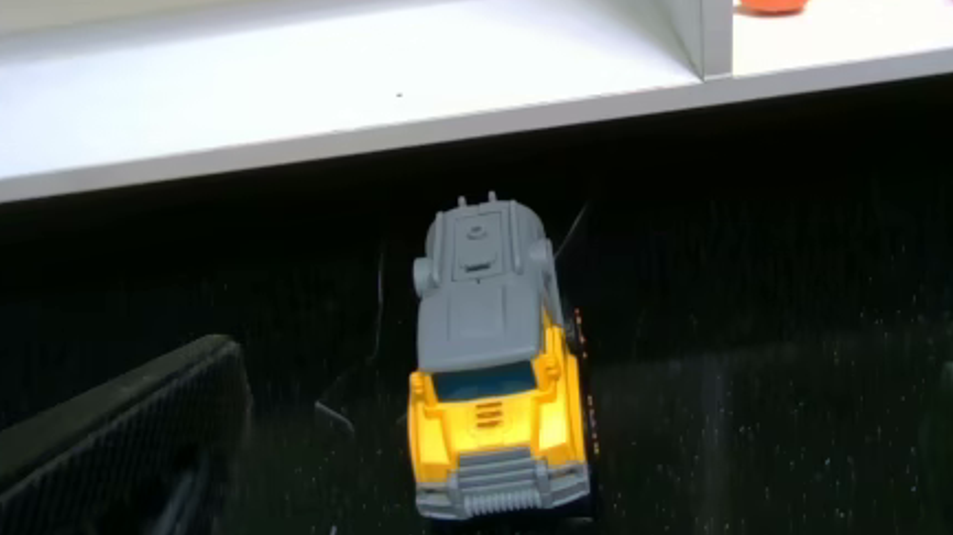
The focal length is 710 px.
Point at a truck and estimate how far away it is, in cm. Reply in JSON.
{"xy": [496, 373], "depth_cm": 22.4}
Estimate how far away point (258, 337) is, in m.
0.336
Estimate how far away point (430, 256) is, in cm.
26.0
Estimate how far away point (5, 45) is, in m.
0.446
